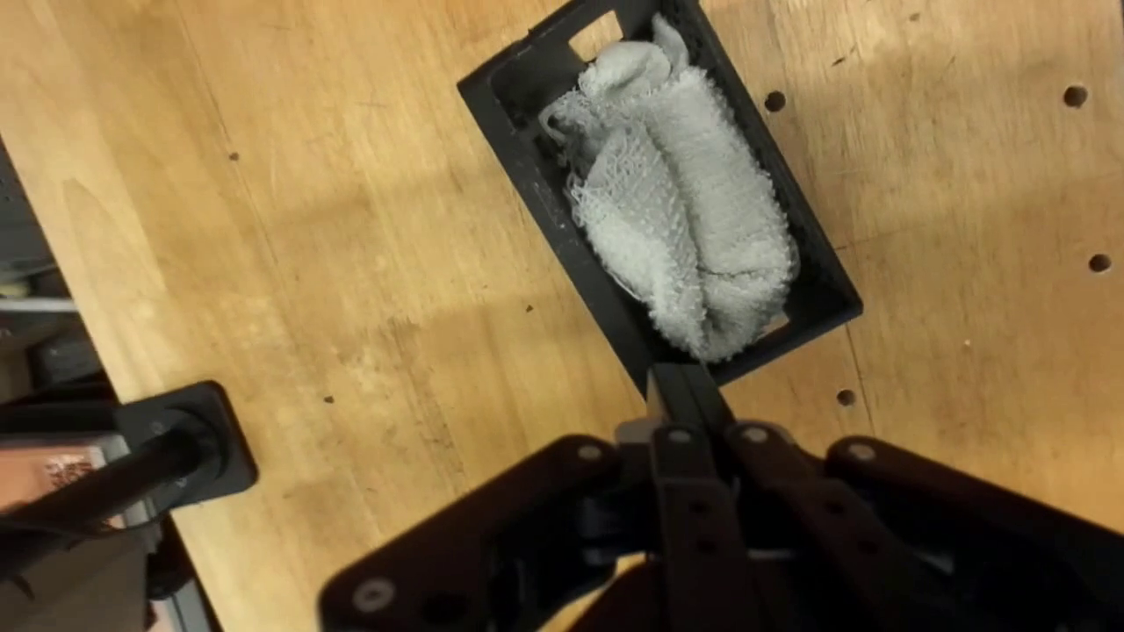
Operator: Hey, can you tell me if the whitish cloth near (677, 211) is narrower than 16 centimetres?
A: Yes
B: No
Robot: A
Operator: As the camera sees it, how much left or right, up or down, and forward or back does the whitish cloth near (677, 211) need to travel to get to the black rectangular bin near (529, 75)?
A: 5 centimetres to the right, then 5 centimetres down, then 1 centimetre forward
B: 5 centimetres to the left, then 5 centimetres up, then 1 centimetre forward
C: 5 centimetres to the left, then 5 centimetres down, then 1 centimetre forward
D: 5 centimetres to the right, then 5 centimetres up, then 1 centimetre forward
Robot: B
